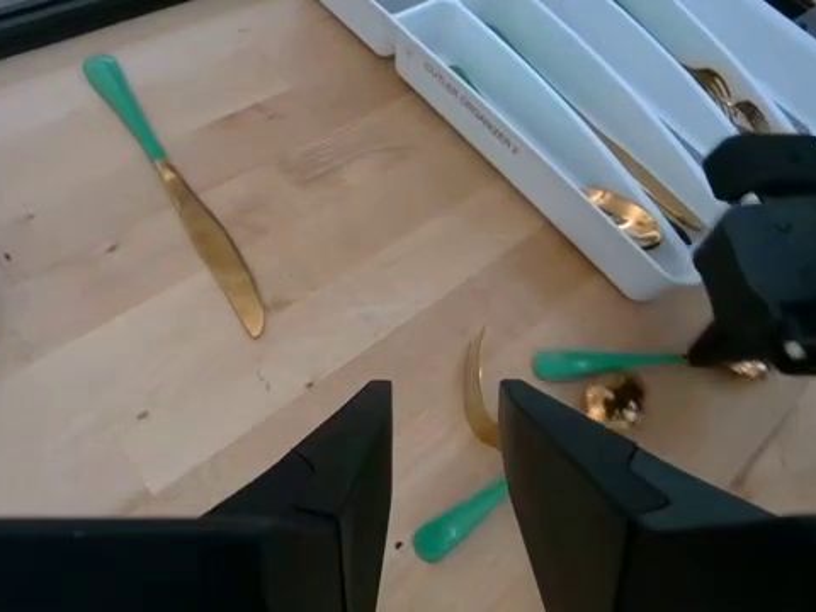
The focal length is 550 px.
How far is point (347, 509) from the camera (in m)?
0.063
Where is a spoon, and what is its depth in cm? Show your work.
Pixel: (628, 213)
Edges: (601, 189), (659, 244)
Apparent size = sqrt((659 - 601)^2 + (244 - 189)^2) = 80 px
Real size ≈ 5.1 cm
Distance from the camera = focal length * real size / apparent size = 550 * 5.1 / 80 = 35.1 cm
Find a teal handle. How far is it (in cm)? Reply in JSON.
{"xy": [102, 68], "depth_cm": 36.3}
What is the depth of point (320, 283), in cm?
32.5
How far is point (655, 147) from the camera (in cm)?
39.8
